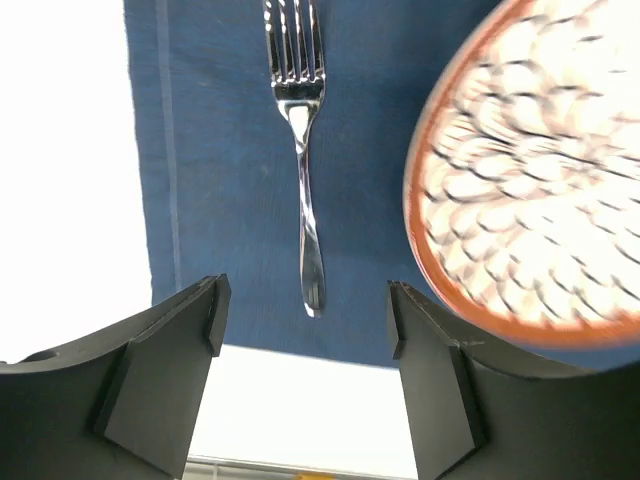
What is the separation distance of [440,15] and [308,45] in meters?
0.062

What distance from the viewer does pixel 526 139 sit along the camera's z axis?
7.91 inches

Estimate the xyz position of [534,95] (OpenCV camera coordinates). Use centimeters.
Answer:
(10.4, -7.2, 18.9)

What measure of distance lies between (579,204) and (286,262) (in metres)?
0.174

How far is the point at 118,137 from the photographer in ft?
0.706

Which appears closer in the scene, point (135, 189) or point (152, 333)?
point (152, 333)

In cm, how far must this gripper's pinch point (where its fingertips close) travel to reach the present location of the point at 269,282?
11.4

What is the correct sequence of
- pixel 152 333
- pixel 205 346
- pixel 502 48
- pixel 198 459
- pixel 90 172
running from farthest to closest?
1. pixel 198 459
2. pixel 90 172
3. pixel 502 48
4. pixel 205 346
5. pixel 152 333

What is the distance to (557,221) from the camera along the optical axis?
0.224 meters

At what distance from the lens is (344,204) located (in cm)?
23.0

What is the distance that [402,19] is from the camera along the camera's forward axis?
0.592 feet

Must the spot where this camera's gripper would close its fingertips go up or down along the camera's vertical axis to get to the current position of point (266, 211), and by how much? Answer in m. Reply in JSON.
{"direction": "up", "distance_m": 0.036}

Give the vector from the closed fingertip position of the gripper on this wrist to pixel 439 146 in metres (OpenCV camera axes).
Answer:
(0.064, -0.064, 0.040)

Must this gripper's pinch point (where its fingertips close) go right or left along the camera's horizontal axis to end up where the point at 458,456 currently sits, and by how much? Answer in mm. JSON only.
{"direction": "right", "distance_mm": 33}

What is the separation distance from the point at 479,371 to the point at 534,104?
0.173 meters

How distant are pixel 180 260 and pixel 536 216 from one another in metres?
0.217

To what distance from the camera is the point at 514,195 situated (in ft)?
0.710

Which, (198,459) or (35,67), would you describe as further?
(198,459)

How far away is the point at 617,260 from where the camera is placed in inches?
9.11

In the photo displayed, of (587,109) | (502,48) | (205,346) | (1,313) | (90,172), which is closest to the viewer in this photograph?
(205,346)

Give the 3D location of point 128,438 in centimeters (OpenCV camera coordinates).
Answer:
(-4.0, 4.0, 8.1)

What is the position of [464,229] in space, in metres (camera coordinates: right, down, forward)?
(0.082, -0.008, 0.223)

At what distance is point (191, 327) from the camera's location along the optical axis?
11.7cm

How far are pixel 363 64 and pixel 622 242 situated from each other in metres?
0.182

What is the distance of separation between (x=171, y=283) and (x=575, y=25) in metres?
0.261

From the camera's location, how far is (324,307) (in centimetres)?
27.0

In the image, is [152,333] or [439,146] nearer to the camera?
[152,333]
